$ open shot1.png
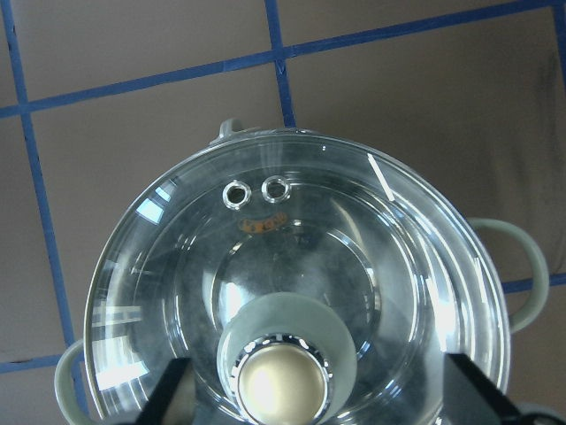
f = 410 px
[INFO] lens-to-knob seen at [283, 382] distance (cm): 17.2
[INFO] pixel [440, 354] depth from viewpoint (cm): 25.2
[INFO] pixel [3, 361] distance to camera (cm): 39.1
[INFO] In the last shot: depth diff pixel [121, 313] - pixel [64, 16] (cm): -12.1
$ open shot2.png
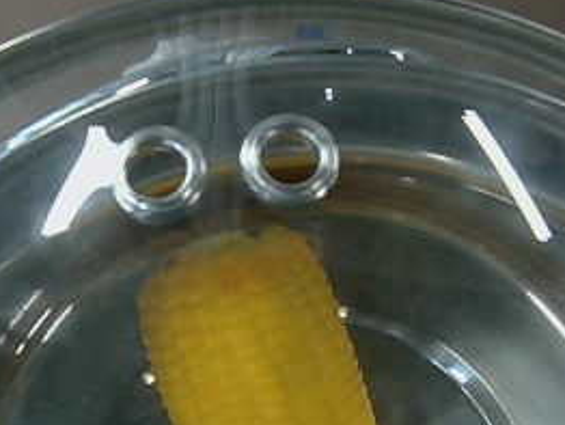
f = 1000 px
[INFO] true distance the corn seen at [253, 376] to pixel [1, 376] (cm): 6.4
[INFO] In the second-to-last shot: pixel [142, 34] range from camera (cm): 36.9
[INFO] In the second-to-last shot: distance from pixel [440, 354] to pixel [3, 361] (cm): 39.8
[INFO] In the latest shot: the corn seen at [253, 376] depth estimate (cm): 23.6
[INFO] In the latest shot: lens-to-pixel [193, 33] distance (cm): 20.0
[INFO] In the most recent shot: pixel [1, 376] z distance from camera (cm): 24.4
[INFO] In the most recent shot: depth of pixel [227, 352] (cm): 23.8
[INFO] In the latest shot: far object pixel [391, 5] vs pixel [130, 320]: pixel [130, 320]
